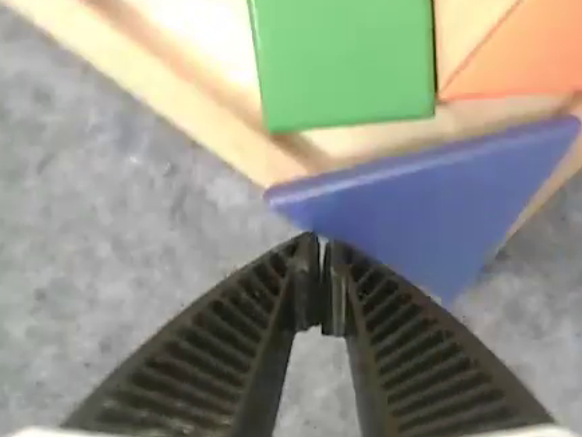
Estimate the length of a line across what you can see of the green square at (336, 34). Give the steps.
Real size ≈ 3.4 cm
Edges: (255, 43), (431, 24)
Size in the image = √((431 − 255)² + (43 − 24)²) = 177 px
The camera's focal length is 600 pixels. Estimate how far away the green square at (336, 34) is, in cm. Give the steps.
Depth = focal length × real size ÷ size in the image = 600 × 3.4 ÷ 177 = 11.5 cm
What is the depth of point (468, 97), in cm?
12.4
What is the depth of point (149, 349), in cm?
8.8
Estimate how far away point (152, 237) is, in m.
0.14
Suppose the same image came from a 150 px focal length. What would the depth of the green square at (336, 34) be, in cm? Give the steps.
Depth = focal length × real size ÷ size in the image = 150 × 3.4 ÷ 177 = 2.9 cm
